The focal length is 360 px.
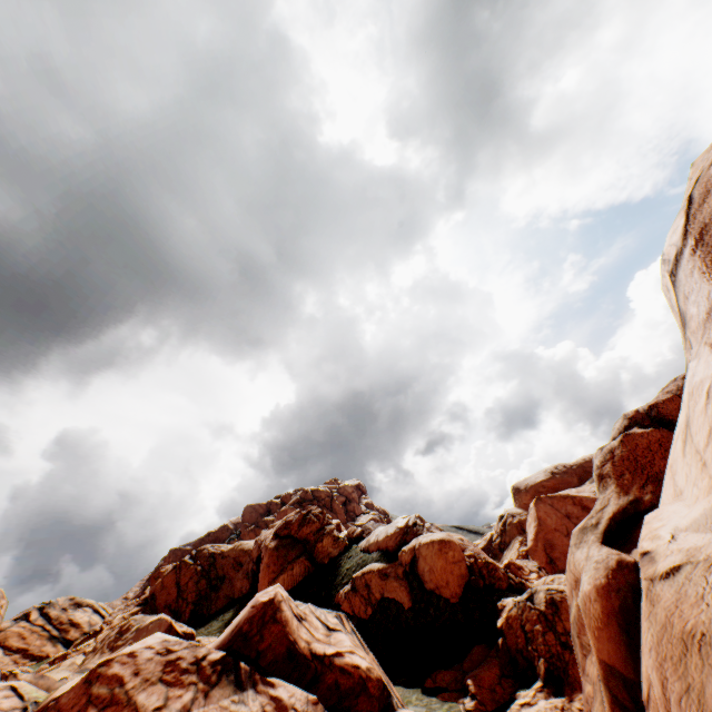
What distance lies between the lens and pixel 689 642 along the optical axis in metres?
4.58

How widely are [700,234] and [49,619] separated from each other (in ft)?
327

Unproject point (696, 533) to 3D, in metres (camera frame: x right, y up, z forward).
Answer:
(5.26, -2.74, 5.49)

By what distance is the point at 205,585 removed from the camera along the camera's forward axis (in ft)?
185

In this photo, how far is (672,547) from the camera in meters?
5.69

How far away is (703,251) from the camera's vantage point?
761 centimetres

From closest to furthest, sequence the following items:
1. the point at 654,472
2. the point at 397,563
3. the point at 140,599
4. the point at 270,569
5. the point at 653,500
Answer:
the point at 653,500, the point at 654,472, the point at 397,563, the point at 270,569, the point at 140,599

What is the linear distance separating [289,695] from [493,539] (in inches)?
2793

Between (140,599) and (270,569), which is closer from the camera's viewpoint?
(270,569)

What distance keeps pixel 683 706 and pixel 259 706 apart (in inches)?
431

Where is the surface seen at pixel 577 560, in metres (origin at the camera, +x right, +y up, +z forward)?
(7.45, -6.85, 11.95)

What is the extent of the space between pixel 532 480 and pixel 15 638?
96577 mm

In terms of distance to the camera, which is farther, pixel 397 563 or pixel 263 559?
pixel 263 559

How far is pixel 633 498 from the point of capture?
12.4 meters

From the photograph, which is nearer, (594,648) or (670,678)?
(670,678)

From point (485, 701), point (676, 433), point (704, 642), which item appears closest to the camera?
point (704, 642)

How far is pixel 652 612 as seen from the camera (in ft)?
17.7

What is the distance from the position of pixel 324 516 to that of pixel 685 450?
163 ft

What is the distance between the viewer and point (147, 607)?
2163 inches

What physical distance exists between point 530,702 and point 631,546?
16577mm

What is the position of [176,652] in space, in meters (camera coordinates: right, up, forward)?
(-5.69, -9.38, 11.27)

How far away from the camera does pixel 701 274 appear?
757 centimetres

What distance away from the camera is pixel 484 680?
22359 millimetres
